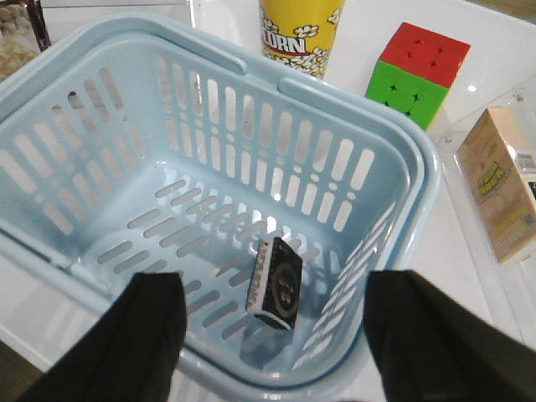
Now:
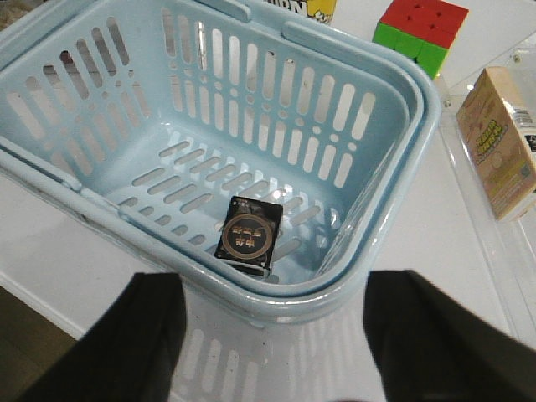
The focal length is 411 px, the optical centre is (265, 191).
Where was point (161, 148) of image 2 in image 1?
[157, 188]
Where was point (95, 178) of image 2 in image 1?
[88, 223]
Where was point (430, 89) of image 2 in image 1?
[429, 150]
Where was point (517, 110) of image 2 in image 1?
[520, 155]
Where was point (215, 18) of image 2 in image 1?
[210, 69]
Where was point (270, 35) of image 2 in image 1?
[267, 89]
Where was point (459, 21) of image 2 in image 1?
[461, 57]
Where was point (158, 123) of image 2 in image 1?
[154, 162]
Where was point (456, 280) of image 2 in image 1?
hidden
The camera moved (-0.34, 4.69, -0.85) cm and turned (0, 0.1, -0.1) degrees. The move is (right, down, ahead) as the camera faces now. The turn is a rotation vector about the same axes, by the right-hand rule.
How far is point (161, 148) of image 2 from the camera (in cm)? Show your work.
In image 1: (157, 188)
Lens distortion: small
Without the rotation = (157, 188) rotated by (0, -0.1, 0.1) degrees = (156, 188)
Disparity in y = 188 − 148 = 40 px
Pixels from centre = 188 − 191 = -3 px
Depth = (focal length × move down − pixels from centre × move ahead) / disparity = (411 × 4.69 − (-3) × (-0.85)) / 40 = (1927.59 − 2.55) / 40 = 1925.04 / 40 = 48.1 cm
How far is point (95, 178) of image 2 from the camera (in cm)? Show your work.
In image 1: (88, 223)
Lens distortion: small
Without the rotation = (88, 223) rotated by (0, -0.1, 0.1) degrees = (87, 223)
Disparity in y = 223 − 178 = 45 px
Pixels from centre = 223 − 191 = 32 px
Depth = (focal length × move down − pixels from centre × move ahead) / disparity = (411 × 4.69 − 32 × (-0.85)) / 45 = (1927.59 − (-27.2)) / 45 = 1954.79 / 45 = 43.4 cm
